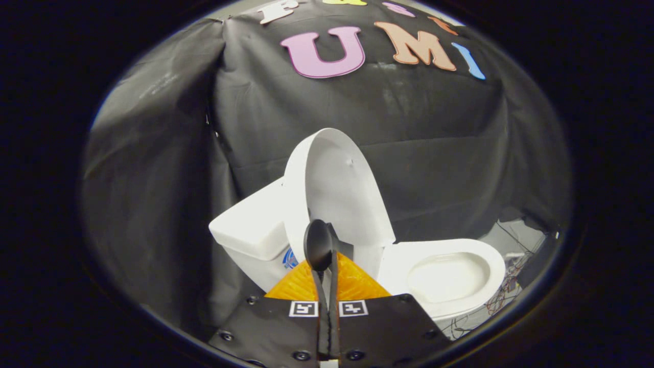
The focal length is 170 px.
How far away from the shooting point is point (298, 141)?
1.833 feet

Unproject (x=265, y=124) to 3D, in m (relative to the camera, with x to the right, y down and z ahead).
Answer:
(-0.232, -0.270, 0.525)

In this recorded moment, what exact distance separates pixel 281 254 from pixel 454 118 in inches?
31.48

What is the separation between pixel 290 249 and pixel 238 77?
71.3cm

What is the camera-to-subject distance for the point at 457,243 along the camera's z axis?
0.368 m

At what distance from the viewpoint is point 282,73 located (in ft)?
1.470

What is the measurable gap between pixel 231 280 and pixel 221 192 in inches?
12.56

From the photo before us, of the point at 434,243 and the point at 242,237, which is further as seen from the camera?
the point at 434,243

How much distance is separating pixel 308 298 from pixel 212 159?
585mm

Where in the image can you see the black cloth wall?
(163, 194)

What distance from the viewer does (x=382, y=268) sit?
380mm

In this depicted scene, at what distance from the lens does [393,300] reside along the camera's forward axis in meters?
0.062

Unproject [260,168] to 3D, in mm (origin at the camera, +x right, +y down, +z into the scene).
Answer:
(-262, -93, 580)

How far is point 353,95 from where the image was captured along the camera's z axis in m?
0.494

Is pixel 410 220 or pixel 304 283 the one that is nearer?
pixel 304 283

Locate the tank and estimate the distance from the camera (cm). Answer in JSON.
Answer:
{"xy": [250, 229], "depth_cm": 16.0}

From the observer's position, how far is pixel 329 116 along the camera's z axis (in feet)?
1.729

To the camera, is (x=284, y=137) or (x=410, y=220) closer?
(x=284, y=137)

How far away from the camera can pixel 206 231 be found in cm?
36.8
